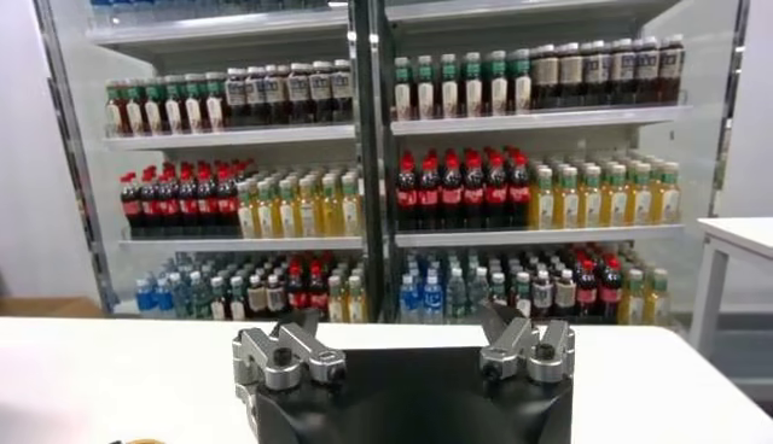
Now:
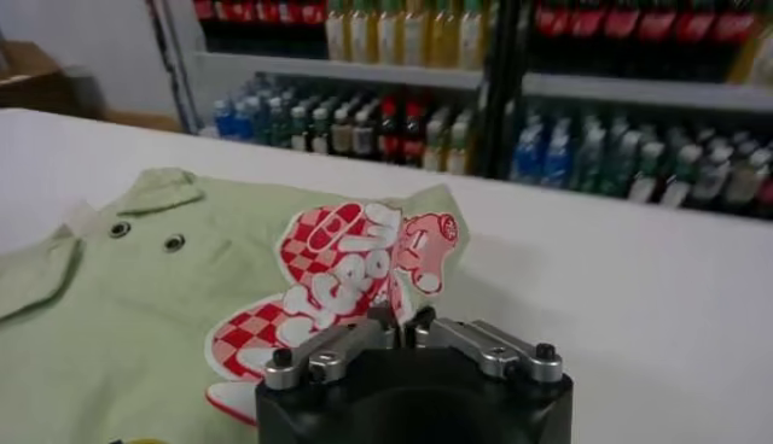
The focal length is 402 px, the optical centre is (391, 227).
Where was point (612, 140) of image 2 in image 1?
[470, 274]
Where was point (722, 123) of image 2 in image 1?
[543, 252]
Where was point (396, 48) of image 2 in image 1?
[296, 225]
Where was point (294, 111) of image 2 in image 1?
[213, 281]
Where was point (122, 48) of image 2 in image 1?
[37, 239]
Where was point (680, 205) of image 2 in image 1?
[530, 317]
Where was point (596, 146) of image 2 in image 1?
[459, 280]
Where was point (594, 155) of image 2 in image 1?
[460, 286]
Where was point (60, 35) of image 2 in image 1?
out of view
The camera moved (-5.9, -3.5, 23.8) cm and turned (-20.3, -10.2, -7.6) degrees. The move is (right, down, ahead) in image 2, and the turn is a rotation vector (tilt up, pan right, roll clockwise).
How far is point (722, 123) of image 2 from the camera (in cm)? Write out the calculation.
Match in image 1: (543, 252)
Lens distortion: small
Corrected for the turn = (543, 252) rotated by (20.3, 10.2, 7.6) degrees = (644, 130)
Disparity in x = 644 − 722 = -78 px
Pixels from centre = 644 − 391 = 253 px
Depth = (focal length × move right − pixels from centre × move ahead) / disparity = (402 × (-5.9) − 253 × 23.8) / (-78) = (-2371.8 − 6021.4) / (-78) = -8393.2 / (-78) = 107.6 cm
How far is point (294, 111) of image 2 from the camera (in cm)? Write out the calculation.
Match in image 1: (213, 281)
Lens distortion: small
Corrected for the turn = (213, 281) rotated by (20.3, 10.2, 7.6) degrees = (294, 119)
Disparity in y = 119 − 111 = 8 px, too small to triangulate
Depth ≈ 124.3 cm
